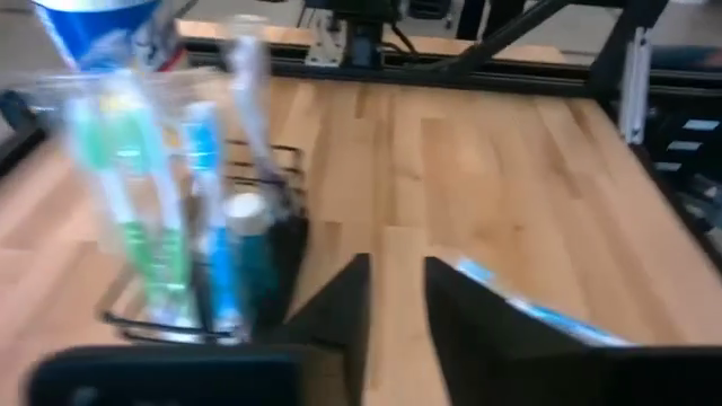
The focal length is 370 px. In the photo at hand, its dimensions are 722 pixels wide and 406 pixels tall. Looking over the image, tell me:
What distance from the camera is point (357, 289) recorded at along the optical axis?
0.08 metres

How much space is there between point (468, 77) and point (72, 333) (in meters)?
0.61

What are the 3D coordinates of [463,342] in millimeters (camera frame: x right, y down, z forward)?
(20, 28, 75)

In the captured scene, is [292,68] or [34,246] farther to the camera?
[292,68]

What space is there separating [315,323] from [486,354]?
0.03m

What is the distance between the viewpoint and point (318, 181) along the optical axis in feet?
1.54

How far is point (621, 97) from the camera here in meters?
0.57

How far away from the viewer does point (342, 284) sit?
84 millimetres

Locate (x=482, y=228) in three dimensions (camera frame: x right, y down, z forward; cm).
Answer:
(13.7, 2.5, 42.6)

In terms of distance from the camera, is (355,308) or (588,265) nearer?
(355,308)

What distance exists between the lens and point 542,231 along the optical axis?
42.8 cm

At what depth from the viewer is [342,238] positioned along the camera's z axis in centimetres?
40.3

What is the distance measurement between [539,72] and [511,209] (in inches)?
11.93

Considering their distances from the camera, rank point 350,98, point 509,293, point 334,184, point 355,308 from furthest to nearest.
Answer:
point 350,98
point 334,184
point 509,293
point 355,308

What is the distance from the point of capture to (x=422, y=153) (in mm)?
527

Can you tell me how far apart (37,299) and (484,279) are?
420 mm

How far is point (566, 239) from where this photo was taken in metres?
0.42
